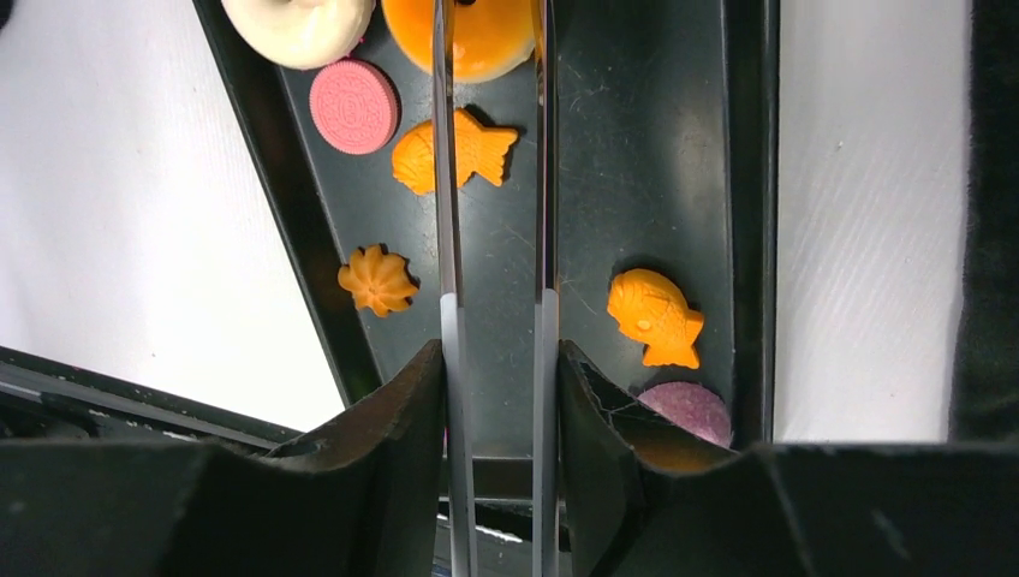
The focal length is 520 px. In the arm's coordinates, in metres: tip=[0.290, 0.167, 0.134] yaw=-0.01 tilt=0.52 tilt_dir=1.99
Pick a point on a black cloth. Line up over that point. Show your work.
Black cloth: pixel (985, 387)
Where the gripper would land: (562, 224)
Error right in the picture ≈ 0.198 m
Error up in the picture ≈ -0.057 m
Picture right, in the arm's axes = (cos(yaw), sin(yaw)) = (cos(-0.01), sin(-0.01)) = (1.000, -0.010)
Picture up, in the arm's axes = (-sin(yaw), cos(yaw)) = (0.010, 1.000)
Move = error right · picture right + error up · picture up = 0.198 · (1.000, -0.010) + (-0.057) · (0.010, 1.000) = (0.197, -0.059) m
New position = tip + move = (0.290, 0.167) + (0.197, -0.059) = (0.487, 0.108) m
Distance to move = √(0.197² + (-0.059)²) = 0.206 m
Lined up already (within 0.02 m)? 0.206 ≥ 0.02, so no
